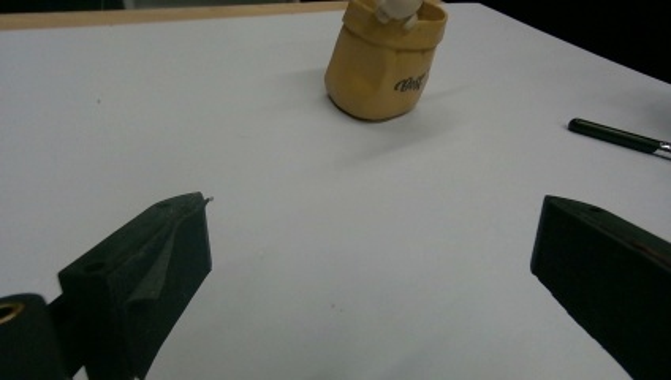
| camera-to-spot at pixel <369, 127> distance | 0.269 metres |
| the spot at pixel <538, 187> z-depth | 0.249 metres |
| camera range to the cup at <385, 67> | 0.242 metres |
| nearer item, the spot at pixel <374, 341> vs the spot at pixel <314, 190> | the spot at pixel <374, 341> |
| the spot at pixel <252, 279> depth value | 0.160 metres |
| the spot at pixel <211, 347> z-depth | 0.135 metres |
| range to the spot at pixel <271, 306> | 0.152 metres |
